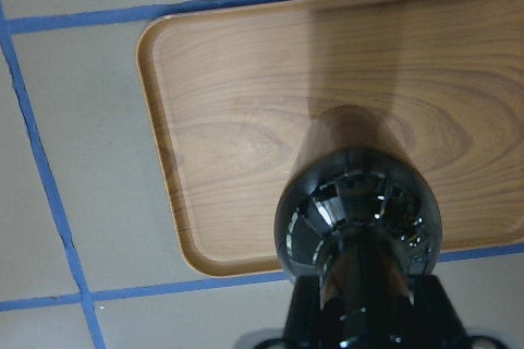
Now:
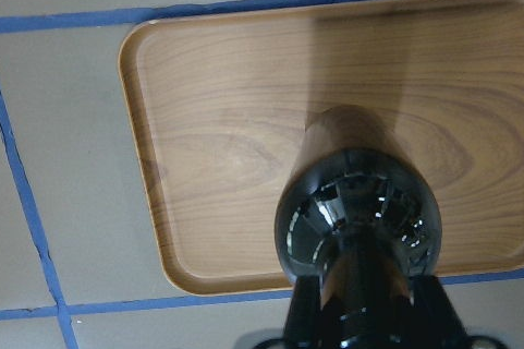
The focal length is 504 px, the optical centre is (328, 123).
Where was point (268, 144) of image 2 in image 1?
[278, 130]
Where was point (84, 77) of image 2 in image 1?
[104, 72]
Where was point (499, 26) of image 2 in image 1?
[492, 11]
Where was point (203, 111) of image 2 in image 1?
[216, 101]
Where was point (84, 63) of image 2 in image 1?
[103, 59]
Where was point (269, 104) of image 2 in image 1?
[278, 92]
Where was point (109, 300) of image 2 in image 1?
[130, 286]
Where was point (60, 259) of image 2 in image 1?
[83, 247]
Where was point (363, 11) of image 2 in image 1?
[364, 1]
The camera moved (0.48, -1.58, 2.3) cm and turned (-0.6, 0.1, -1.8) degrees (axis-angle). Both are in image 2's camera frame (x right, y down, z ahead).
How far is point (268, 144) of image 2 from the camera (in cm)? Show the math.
Same point in image 1: (278, 130)
Lens distortion: small
Without the rotation = (278, 130) rotated by (0.6, -0.1, 1.8) degrees = (277, 123)
Shift in y = 123 - 144 = -21 px
Pixels from centre = 123 - 123 = 0 px
Depth = (focal length * move down - pixels from centre * move ahead) / shift = (504 * (-1.58) - 0 * 2.3) / (-21) = (-796.32 - 0) / (-21) = -796.32 / (-21) = 37.9 cm
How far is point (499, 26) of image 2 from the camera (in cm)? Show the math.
Same point in image 1: (492, 11)
Lens distortion: small
Without the rotation = (492, 11) rotated by (0.6, -0.1, 1.8) degrees = (495, 11)
Shift in y = 11 - 26 = -15 px
Pixels from centre = 11 - 123 = -112 px
Depth = (focal length * move down - pixels from centre * move ahead) / shift = (504 * (-1.58) - (-112) * 2.3) / (-15) = (-796.32 - (-257.6)) / (-15) = -538.72 / (-15) = 35.9 cm
